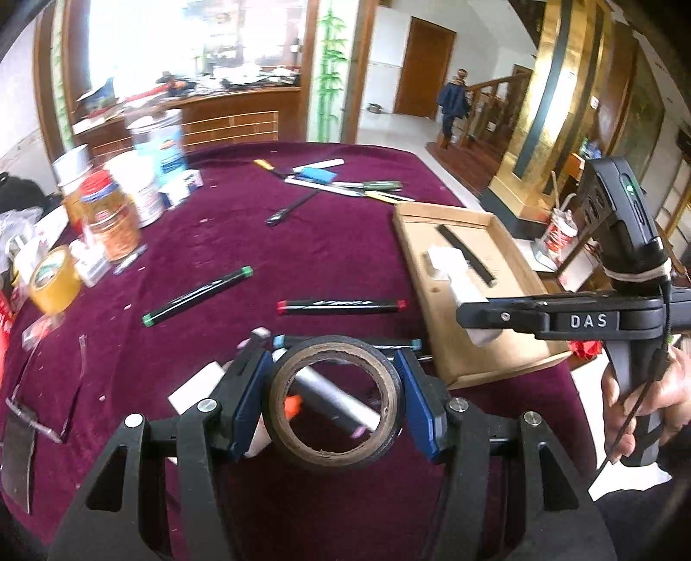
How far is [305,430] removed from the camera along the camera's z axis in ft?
0.725

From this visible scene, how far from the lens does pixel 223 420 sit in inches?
2.74

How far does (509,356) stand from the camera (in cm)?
28.2

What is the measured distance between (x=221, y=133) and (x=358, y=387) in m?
1.205

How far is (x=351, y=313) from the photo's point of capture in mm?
312

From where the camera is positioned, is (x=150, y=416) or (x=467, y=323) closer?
(x=467, y=323)

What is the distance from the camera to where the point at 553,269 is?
1.681 metres

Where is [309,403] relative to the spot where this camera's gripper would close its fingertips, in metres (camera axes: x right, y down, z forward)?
(-0.021, 0.076, 0.097)

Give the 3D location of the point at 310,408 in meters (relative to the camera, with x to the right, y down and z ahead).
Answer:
(-0.021, 0.120, 0.236)

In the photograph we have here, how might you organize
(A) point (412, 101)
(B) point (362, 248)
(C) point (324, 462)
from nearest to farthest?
(C) point (324, 462) < (B) point (362, 248) < (A) point (412, 101)

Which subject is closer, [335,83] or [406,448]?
[406,448]

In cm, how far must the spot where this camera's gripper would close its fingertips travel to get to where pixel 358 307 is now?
17.8

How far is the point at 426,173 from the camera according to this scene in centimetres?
62.0

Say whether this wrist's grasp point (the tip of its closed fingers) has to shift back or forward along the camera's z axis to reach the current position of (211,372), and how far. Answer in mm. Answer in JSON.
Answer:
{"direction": "forward", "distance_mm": 89}

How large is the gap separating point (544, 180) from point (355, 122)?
5.086ft

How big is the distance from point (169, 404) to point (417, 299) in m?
0.321

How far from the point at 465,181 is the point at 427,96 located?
2886 millimetres

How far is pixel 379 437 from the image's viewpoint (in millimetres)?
91

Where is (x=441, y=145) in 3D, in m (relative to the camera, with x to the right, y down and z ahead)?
(1.386, -1.767, 2.862)

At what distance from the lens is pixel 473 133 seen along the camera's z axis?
2.775m

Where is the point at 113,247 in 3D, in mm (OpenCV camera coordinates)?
(-329, -55, 298)

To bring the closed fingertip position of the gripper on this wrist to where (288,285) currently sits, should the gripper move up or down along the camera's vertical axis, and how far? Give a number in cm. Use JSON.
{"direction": "up", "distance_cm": 3.2}

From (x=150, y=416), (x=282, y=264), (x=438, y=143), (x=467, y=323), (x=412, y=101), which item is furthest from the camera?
(x=412, y=101)

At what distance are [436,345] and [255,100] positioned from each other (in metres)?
1.188

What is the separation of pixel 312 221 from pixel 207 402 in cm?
38.0

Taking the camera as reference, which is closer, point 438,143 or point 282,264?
point 282,264

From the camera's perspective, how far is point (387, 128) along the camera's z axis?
3394 mm
